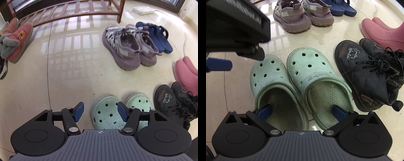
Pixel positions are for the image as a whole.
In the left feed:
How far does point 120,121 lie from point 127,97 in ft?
0.207

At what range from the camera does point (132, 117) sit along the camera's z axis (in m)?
0.080

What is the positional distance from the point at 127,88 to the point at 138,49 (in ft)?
0.375

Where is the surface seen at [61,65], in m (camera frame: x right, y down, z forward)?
(-0.129, -0.052, 0.275)

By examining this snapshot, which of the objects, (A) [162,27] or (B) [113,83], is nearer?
(B) [113,83]

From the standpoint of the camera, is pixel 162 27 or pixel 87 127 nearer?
pixel 87 127

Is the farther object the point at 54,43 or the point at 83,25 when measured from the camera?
the point at 83,25

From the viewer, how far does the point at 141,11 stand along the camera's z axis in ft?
1.382

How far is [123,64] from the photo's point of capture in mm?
264

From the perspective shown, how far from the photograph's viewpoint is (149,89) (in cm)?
26.3

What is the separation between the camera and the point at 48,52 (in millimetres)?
292

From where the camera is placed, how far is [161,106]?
0.214 meters

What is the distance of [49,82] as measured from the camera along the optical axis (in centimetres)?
25.1

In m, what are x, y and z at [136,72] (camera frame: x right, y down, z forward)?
(0.112, -0.030, 0.282)

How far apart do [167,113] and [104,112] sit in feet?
0.568

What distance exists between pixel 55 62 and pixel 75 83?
0.109 meters

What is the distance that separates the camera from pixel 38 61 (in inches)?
10.88
